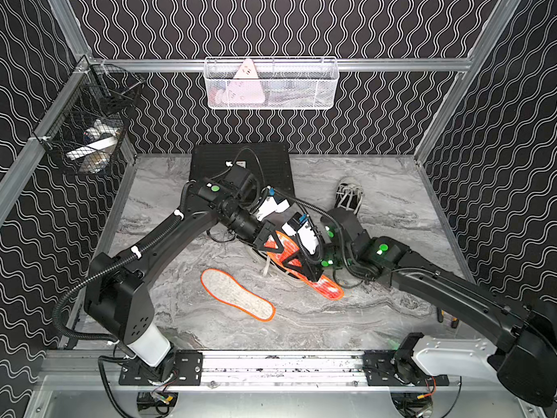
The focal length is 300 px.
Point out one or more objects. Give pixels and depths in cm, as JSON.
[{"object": "white insole orange edge", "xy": [222, 285], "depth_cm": 89.1}, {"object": "white items in black basket", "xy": [100, 140], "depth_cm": 76.3}, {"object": "pink triangular card", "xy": [252, 92], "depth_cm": 88.9}, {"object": "black wire basket", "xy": [84, 132], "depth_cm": 85.4}, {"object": "white wire basket", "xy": [250, 82], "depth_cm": 94.2}]
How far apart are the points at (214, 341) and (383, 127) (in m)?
0.943
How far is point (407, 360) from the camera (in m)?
0.654
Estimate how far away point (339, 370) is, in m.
0.772
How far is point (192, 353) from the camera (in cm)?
78.6
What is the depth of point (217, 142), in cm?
123.0
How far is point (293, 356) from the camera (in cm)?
78.6
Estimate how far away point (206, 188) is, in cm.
58.4
